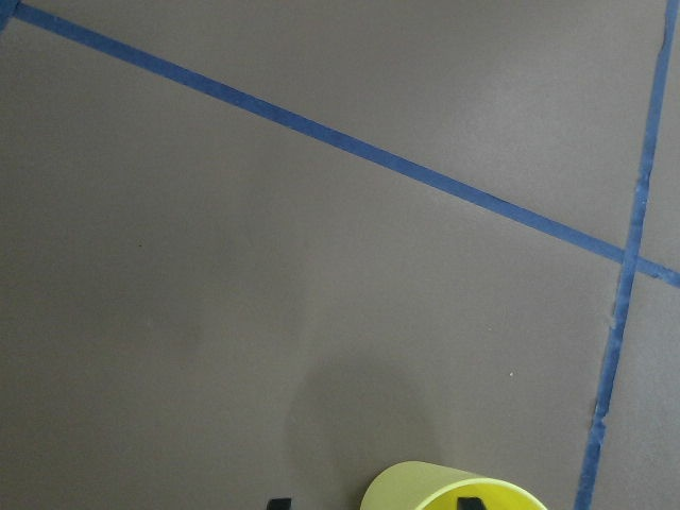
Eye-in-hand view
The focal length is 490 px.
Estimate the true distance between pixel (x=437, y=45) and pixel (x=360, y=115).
72mm

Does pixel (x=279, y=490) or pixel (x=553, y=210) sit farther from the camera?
pixel (x=553, y=210)

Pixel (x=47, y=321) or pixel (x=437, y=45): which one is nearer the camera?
pixel (x=47, y=321)

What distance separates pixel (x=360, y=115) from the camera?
295mm

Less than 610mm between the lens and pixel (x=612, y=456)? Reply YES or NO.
YES

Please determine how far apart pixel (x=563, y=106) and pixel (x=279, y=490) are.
285mm

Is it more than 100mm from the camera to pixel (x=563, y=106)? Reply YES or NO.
YES

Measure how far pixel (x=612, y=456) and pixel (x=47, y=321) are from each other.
318mm

